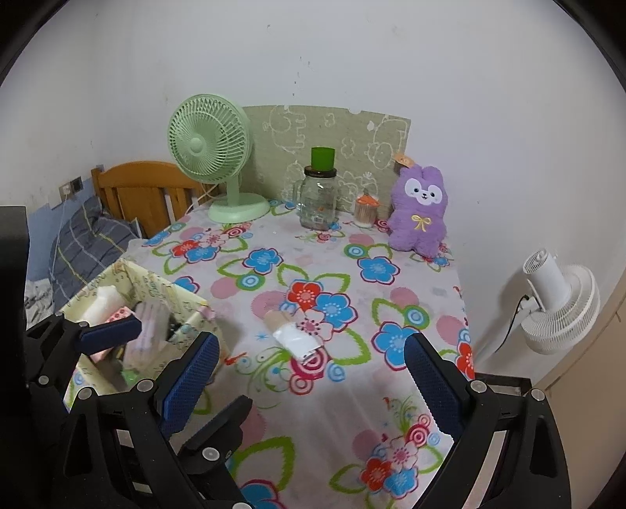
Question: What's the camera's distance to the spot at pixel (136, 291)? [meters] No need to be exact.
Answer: 0.30 m

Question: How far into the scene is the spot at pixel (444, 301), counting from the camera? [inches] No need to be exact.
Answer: 15 in

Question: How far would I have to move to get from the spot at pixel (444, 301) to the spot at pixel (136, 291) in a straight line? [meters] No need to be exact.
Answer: 0.52 m

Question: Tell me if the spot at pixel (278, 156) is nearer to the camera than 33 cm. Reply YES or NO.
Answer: NO

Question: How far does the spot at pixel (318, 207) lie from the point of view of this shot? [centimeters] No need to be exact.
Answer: 52 cm

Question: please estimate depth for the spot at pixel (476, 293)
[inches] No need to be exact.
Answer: 26 in

